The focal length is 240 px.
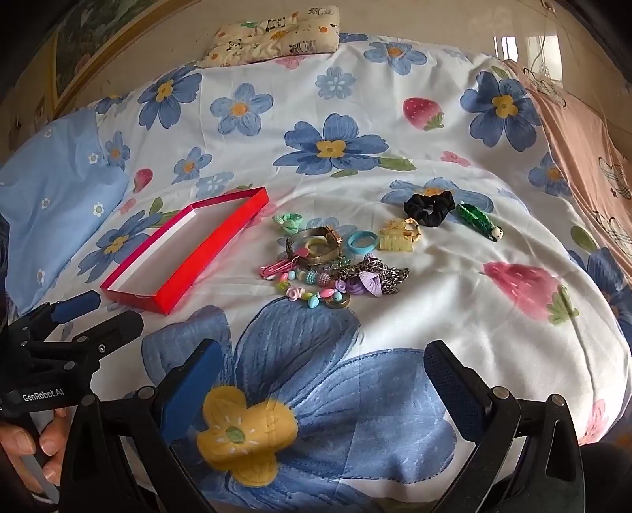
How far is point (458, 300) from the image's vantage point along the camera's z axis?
0.185 metres

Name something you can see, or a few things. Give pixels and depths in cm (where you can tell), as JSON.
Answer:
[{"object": "beaded chain", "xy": [312, 298]}, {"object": "watch", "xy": [316, 245], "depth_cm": 28.3}]

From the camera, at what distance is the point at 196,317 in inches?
8.59

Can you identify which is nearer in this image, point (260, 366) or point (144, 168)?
point (260, 366)

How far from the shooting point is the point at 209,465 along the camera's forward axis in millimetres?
116

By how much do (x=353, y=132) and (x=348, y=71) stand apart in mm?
194

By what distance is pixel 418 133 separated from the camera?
1.758ft

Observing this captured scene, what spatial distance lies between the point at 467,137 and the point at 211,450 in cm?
76.8

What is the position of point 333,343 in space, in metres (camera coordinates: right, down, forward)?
(0.010, 0.052, 0.170)

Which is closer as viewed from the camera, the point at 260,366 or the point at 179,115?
the point at 260,366

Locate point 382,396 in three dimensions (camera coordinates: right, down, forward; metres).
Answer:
(0.040, 0.082, 0.140)

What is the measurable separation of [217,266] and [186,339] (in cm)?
12.7

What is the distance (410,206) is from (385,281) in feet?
0.427

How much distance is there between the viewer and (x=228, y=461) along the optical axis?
4.71 inches

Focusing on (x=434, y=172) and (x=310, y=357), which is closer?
(x=310, y=357)

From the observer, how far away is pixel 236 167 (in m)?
0.591

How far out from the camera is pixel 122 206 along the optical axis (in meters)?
0.609

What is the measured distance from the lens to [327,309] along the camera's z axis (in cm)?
21.2
